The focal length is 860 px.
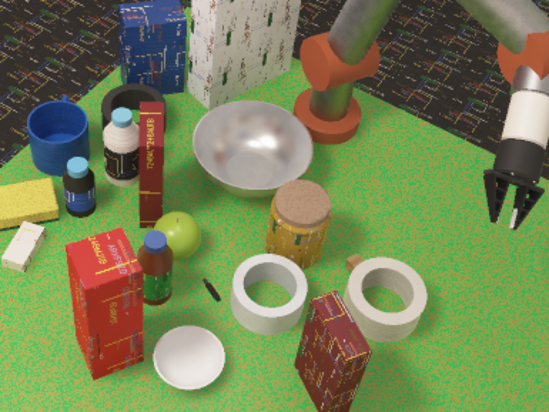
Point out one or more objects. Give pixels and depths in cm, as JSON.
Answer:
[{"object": "mug", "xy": [57, 129], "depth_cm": 139.6}, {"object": "box", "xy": [153, 44], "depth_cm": 139.6}, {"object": "bowl", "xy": [251, 147], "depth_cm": 143.1}]

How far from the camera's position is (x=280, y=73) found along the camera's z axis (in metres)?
1.554

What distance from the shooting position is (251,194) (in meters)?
1.310

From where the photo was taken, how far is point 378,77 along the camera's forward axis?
2.908 metres

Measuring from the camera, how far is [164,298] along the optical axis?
1.224 m

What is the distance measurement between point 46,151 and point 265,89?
41.8 cm

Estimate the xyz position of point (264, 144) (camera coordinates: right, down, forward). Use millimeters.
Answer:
(-17, -103, 1433)

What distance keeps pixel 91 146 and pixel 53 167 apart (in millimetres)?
87

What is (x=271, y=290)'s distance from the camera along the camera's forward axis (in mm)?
1268

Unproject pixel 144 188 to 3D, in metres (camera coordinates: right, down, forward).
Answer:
(-0.186, -0.025, 1.237)

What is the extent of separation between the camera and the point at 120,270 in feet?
3.281

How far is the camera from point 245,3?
1349 millimetres

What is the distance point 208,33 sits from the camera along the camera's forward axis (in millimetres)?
1361
